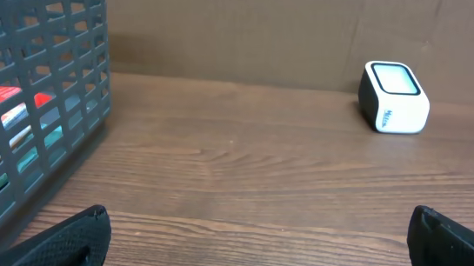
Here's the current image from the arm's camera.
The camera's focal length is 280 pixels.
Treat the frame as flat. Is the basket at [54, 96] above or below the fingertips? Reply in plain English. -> In the frame, the basket at [54, 96] is above the fingertips.
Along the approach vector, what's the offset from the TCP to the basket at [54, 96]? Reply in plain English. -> Looking down the gripper's axis, the fingertips are behind the basket at [54, 96] by 189 millimeters.
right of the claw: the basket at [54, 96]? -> No.
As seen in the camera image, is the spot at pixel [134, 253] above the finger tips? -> No.
